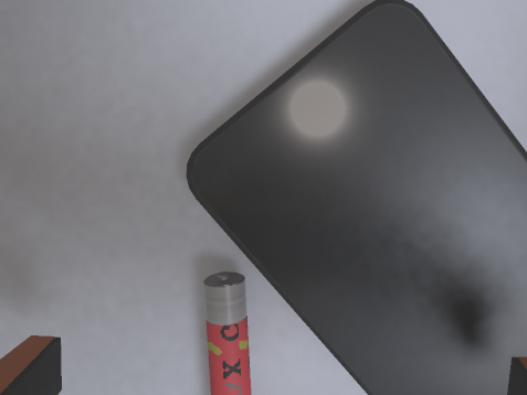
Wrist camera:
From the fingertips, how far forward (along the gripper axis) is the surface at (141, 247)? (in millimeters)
About 22 mm along the axis.

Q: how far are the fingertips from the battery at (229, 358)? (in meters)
0.019 m.

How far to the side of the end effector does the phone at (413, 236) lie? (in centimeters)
Should be 3.1 cm to the right.

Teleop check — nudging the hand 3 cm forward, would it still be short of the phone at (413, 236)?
No.

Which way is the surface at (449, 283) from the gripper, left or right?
Easy: right.

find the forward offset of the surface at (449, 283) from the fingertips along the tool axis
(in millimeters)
15 mm along the approach axis.

